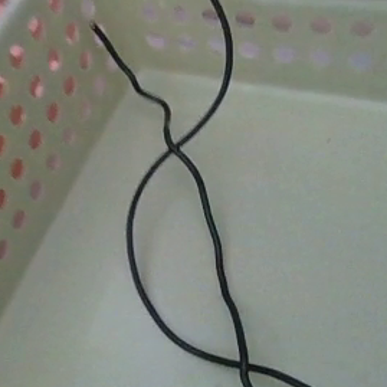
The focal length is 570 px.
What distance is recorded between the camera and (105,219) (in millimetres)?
240

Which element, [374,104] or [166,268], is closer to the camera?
[166,268]

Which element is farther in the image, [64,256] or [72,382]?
[64,256]

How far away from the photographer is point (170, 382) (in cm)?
19.9

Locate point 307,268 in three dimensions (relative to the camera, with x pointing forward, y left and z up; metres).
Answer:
(0.213, -0.040, -0.027)

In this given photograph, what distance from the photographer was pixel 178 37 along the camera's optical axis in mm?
254

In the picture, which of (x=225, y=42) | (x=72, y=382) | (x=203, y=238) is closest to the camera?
(x=72, y=382)

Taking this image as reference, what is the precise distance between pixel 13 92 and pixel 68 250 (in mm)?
70

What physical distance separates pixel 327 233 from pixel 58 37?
12.9 cm

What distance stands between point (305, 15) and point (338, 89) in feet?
0.12

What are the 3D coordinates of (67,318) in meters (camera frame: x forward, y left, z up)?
(0.219, 0.050, -0.050)

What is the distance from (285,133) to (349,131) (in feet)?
0.08

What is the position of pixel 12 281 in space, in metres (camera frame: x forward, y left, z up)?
(0.227, 0.076, -0.037)

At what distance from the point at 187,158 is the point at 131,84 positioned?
5.8 centimetres

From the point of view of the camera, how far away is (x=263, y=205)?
9.08 inches

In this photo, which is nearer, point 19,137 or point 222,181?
point 19,137

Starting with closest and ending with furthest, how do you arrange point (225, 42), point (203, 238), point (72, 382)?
1. point (72, 382)
2. point (203, 238)
3. point (225, 42)

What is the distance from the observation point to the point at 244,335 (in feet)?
0.67

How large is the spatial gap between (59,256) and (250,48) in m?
0.12

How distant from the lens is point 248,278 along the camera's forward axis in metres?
0.21

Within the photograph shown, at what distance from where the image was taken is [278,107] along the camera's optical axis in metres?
0.26

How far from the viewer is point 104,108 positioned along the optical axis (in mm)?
265

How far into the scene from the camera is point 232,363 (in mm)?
197
